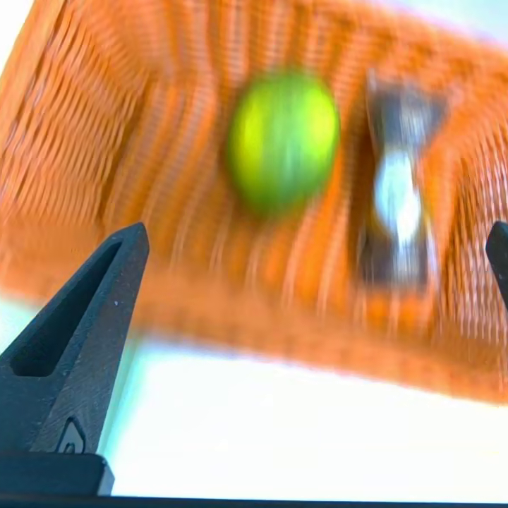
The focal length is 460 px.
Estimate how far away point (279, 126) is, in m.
0.233
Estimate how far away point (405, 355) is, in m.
0.209
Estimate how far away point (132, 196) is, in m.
0.281
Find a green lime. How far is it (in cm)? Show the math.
Location: (283, 129)
Edges: (265, 214), (298, 72)
Span in pixels = √((298 - 265)² + (214 - 72)²) = 146 px
Actual span ≈ 7.8 cm
Distance = focal length · actual span / span in pixels = 460 · 7.8 / 146 = 24.6 cm
